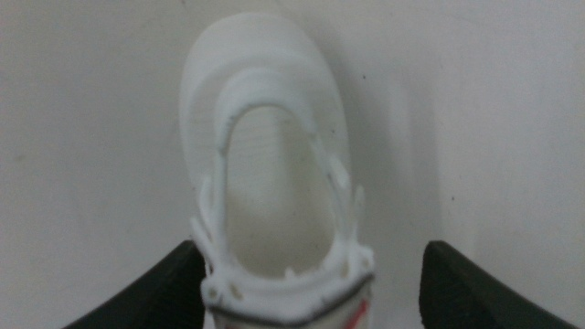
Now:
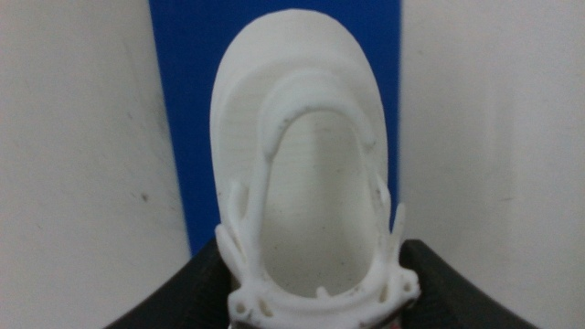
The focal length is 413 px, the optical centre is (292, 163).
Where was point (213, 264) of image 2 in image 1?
on the gripper
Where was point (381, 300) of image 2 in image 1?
moved
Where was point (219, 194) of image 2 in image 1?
moved
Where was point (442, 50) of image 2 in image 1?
out of view
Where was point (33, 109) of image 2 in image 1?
out of view
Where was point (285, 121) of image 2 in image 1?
moved
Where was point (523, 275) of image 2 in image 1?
out of view
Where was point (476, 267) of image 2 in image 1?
out of view
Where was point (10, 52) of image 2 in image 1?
out of view
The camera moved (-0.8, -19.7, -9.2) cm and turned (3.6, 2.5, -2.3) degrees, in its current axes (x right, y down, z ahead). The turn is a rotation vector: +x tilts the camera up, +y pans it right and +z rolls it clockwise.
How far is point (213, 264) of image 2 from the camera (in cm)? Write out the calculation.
Same point in image 1: it moves with the camera, so can't triangulate
Depth by eye: about 10.1 cm
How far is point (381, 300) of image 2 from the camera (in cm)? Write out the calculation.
Same point in image 1: it moved, so can't triangulate
Depth by eye: about 10.6 cm
